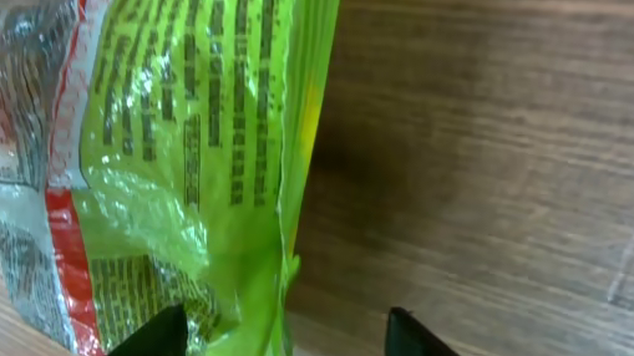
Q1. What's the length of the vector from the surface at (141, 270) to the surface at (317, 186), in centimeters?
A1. 5 centimeters

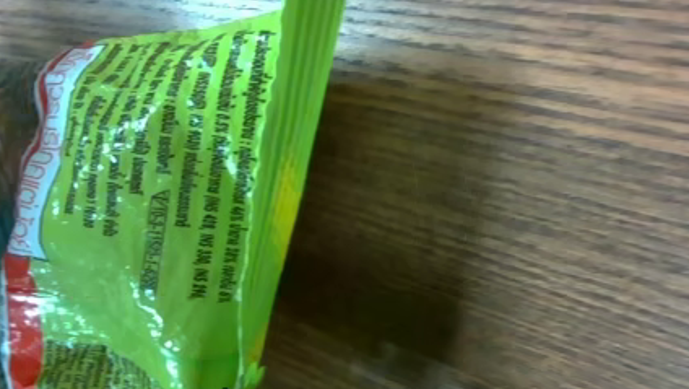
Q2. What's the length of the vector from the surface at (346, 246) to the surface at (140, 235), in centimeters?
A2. 4 centimeters

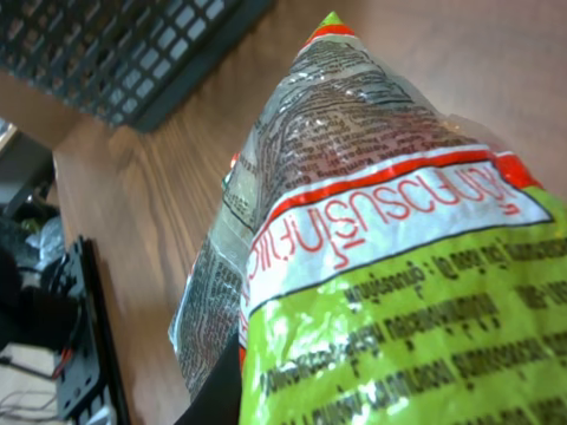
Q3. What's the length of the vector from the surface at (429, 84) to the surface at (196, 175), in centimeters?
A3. 27 centimeters

